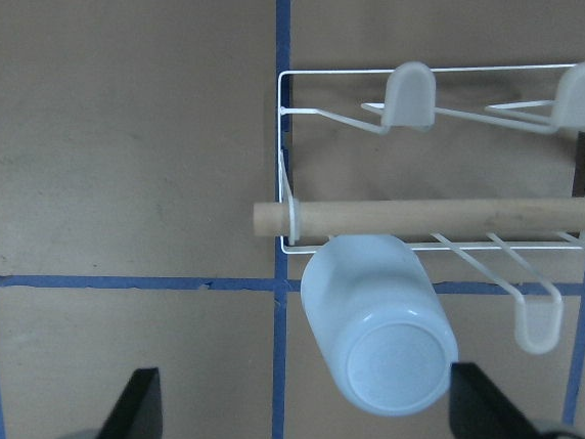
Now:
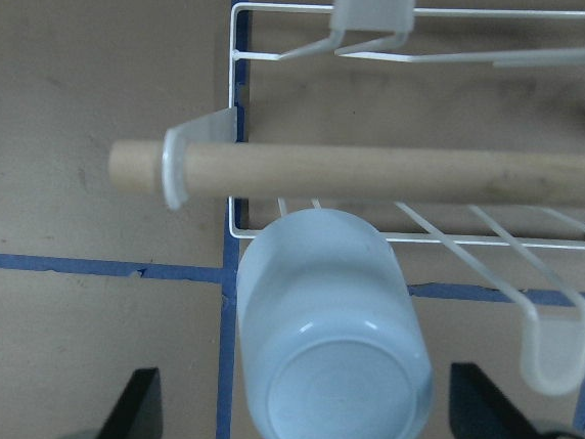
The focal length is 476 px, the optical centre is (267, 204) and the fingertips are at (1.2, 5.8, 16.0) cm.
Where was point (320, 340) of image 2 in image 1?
[380, 325]
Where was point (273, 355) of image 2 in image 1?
[348, 337]
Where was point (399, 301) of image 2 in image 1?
[429, 295]
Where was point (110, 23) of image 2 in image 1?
[179, 88]
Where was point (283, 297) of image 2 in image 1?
[350, 297]
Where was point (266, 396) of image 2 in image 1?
[346, 364]
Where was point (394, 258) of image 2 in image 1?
[420, 265]
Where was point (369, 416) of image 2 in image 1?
[415, 375]
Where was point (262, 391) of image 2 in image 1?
[342, 361]
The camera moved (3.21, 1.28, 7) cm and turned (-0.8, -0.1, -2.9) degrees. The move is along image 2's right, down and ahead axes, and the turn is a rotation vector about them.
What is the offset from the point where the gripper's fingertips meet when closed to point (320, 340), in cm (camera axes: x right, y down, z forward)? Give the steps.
Match in image 1: (380, 325)
Lens distortion: small
Corrected for the turn = (380, 325) rotated by (0.8, 0.1, 2.9) degrees = (374, 324)
Parallax in x = 374 − 320 = 54 px
Pixels from centre = 374 − 267 = 107 px
Depth = (focal length × move right − pixels from centre × move ahead) ÷ parallax = (476 × 3.21 − 107 × 7) ÷ 54 = (1527.96 − 749) ÷ 54 = 778.96 ÷ 54 = 14.4 cm
Right of the camera = (x − centre x) × depth ÷ focal length = (320 − 267) × 14.4 ÷ 476 = 1.6 cm
Down from the camera = (y − centre y) × depth ÷ focal length = (340 − 204) × 14.4 ÷ 476 = 4.1 cm
Offset = (right, down, depth) − fingertips = (1.6, 4.1, 14.4) − (1.2, 5.8, 16.0) = (0.4, -1.7, -1.6) cm
Between the fingers? maybe
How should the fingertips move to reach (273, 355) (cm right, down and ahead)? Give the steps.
Match in image 1: (348, 337)
Lens distortion: small
Corrected for the turn = (348, 337) rotated by (0.8, 0.1, 2.9) degrees = (342, 334)
Parallax in x = 342 − 273 = 69 px
Pixels from centre = 342 − 267 = 75 px
Depth = (focal length × move right − pixels from centre × move ahead) ÷ parallax = (476 × 3.21 − 75 × 7) ÷ 69 = (1527.96 − 525) ÷ 69 = 1002.96 ÷ 69 = 14.5 cm
Right of the camera = (x − centre x) × depth ÷ focal length = (273 − 267) × 14.5 ÷ 476 = 0.2 cm
Down from the camera = (y − centre y) × depth ÷ focal length = (355 − 204) × 14.5 ÷ 476 = 4.6 cm
Offset = (right, down, depth) − fingertips = (0.2, 4.6, 14.5) − (1.2, 5.8, 16.0) = (-1.0, -1.2, -1.5) cm
Between the fingers? maybe
